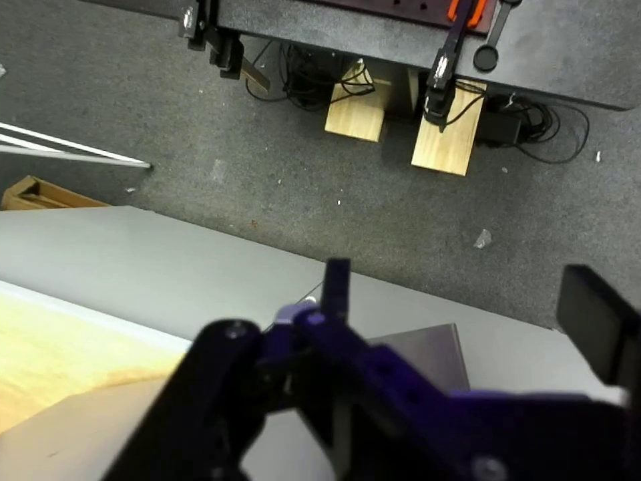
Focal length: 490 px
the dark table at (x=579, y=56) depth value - 0.418 m
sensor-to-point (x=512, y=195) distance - 1.136 m
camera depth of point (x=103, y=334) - 0.429 m
